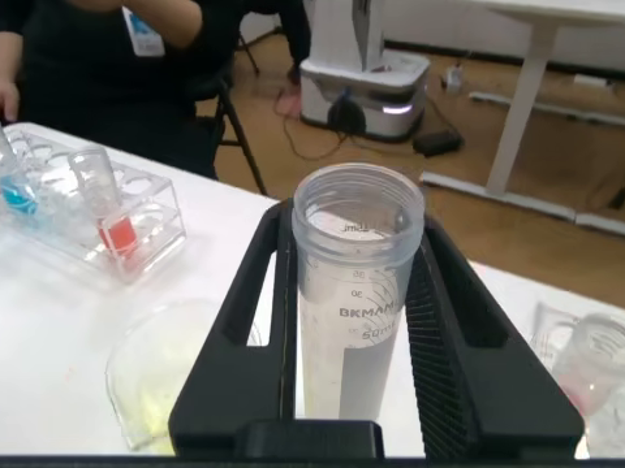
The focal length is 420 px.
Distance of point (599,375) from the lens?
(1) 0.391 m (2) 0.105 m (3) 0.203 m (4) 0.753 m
(3)
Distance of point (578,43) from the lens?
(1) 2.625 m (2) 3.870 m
(1)
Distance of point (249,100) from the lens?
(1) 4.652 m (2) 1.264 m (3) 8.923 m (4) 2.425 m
(4)
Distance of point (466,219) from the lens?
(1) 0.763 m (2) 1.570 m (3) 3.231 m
(2)
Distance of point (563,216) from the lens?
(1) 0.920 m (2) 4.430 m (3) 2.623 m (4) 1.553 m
(4)
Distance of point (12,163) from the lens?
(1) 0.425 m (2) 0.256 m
(1)
